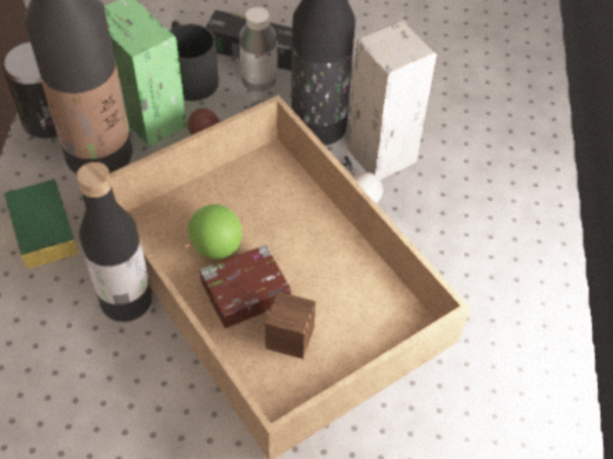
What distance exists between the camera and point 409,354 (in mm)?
980

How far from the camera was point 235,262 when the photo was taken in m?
1.07

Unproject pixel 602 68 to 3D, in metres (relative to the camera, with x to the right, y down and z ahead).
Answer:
(0.391, -0.213, 1.199)

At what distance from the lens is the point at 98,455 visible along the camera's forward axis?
0.96 m

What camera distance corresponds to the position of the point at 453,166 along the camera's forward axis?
1204 mm

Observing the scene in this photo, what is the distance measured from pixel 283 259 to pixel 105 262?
0.24 meters

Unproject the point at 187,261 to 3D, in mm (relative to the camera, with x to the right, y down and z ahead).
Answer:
(-144, 38, 1103)

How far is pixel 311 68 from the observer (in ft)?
3.64

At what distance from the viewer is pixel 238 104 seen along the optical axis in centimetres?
126.2

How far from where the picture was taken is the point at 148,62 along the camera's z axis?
43.47 inches

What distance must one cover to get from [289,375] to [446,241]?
269mm

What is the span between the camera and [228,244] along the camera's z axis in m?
1.07

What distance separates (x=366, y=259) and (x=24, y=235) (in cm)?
40.7

